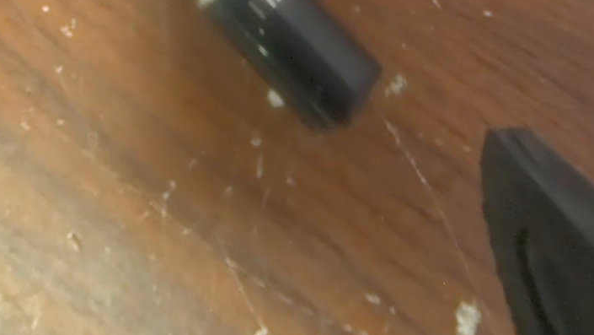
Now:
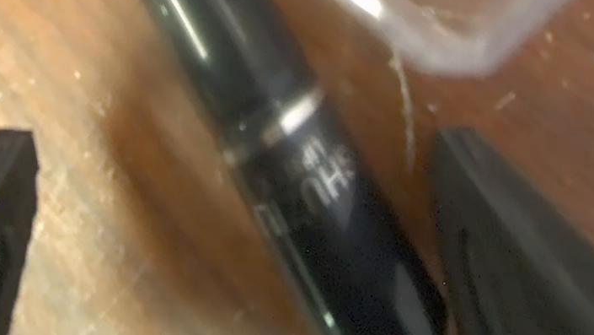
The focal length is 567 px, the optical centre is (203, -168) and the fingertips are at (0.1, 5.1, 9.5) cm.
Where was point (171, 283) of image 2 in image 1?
[139, 153]
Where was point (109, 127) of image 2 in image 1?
[76, 44]
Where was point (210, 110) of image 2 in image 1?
out of view
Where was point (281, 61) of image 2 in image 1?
out of view
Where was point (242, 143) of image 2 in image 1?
out of view
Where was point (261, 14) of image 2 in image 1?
out of view
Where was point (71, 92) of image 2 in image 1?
[42, 23]
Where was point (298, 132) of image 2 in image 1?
out of view
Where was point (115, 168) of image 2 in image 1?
[85, 74]
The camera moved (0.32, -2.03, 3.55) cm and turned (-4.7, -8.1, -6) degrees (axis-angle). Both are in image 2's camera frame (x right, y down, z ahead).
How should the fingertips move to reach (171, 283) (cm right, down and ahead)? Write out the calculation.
Match in image 1: (139, 153)
Lens distortion: small
With the camera's turn undone = (139, 153) rotated by (4.7, 8.1, 6) degrees = (191, 88)
Parallax in y = 88 - 283 = -195 px
Pixels from centre = 88 - (-168) = 256 px
Depth = (focal length · move down - pixels from centre · move ahead) / parallax = (567 · (-2.03) - 256 · 3.55) / (-195) = (-1151.01 - 908.8) / (-195) = -2059.81 / (-195) = 10.6 cm
Right of the camera ≈ -0.6 cm
Down from the camera ≈ 7.9 cm
Offset = (right, down, depth) - fingertips = (-0.6, 7.9, 10.6) - (0.1, 5.1, 9.5) = (-0.7, 2.8, 1.1) cm
Would closing now pinch that exact spot? no
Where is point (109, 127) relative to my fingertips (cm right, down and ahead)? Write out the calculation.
Match in image 1: (76, 44)
Lens distortion: small
With the camera's turn undone = (76, 44) rotated by (4.7, 8.1, 6) degrees = (142, -21)
Parallax in y = -21 - 127 = -148 px
Pixels from centre = -21 - (-168) = 147 px
Depth = (focal length · move down - pixels from centre · move ahead) / parallax = (567 · (-2.03) - 147 · 3.55) / (-148) = (-1151.01 - 521.85) / (-148) = -1672.86 / (-148) = 11.3 cm
Right of the camera ≈ -1.9 cm
Down from the camera ≈ 5.5 cm
Offset = (right, down, depth) - fingertips = (-1.9, 5.5, 11.3) - (0.1, 5.1, 9.5) = (-2.0, 0.4, 1.8) cm
Would closing now pinch that exact spot? maybe
